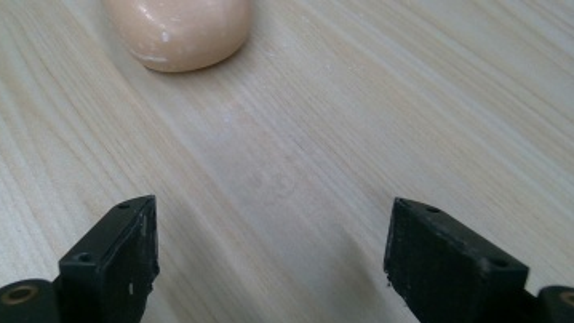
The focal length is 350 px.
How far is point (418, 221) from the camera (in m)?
0.080
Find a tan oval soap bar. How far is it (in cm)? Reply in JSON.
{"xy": [179, 34], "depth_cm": 12.0}
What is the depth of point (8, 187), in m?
0.125
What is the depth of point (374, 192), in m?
0.125
